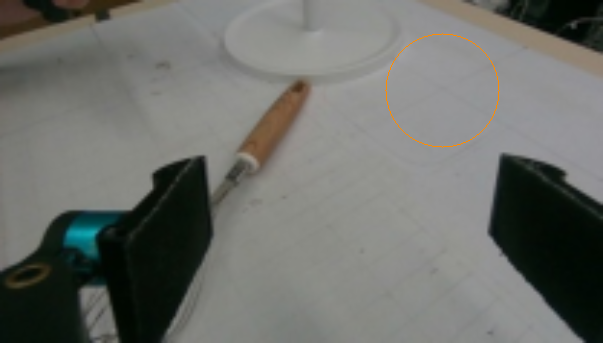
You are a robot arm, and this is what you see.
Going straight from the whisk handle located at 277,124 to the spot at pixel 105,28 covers 353 mm.
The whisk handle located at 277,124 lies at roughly 300 mm from the camera.
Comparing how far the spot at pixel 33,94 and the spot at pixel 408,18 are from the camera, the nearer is the spot at pixel 33,94.
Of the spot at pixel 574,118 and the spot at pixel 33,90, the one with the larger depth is the spot at pixel 33,90.
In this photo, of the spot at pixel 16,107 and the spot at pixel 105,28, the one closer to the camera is the spot at pixel 16,107.
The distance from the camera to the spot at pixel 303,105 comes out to 340 mm.
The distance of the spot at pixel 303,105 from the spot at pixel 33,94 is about 286 mm.
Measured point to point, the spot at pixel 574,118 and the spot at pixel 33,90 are 519 mm apart.
